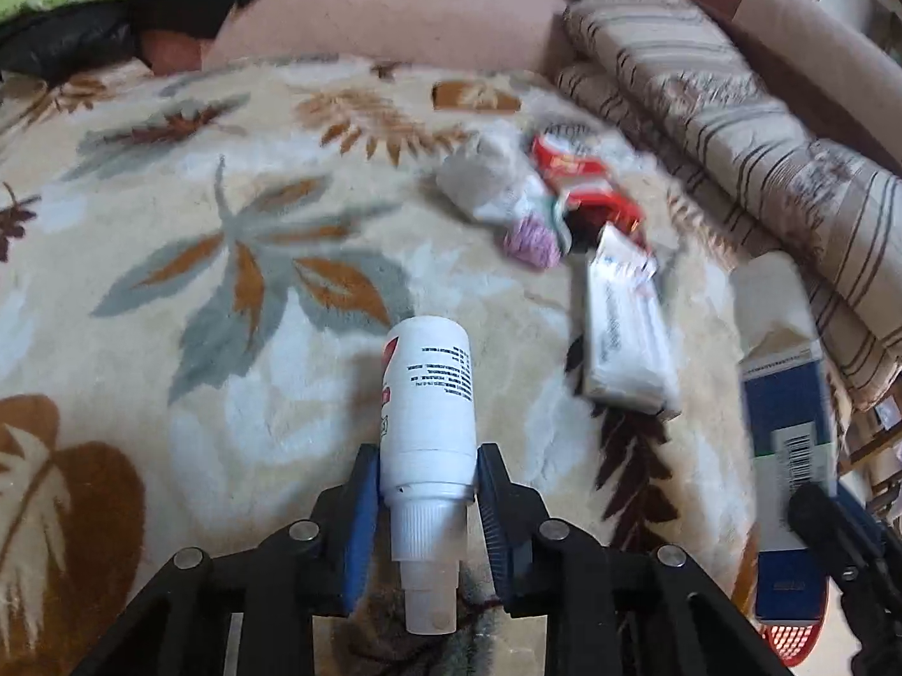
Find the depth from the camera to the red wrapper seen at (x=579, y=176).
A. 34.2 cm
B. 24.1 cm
B.
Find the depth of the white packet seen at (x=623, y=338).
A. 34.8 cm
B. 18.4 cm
B.
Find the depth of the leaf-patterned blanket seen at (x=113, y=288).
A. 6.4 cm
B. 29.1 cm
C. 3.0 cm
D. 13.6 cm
D.
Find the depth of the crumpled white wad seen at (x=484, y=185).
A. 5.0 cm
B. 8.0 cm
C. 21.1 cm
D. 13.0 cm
C.
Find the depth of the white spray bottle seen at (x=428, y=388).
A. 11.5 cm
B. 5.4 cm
A.
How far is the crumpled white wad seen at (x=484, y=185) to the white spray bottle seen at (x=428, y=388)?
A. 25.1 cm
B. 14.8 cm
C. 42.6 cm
B.
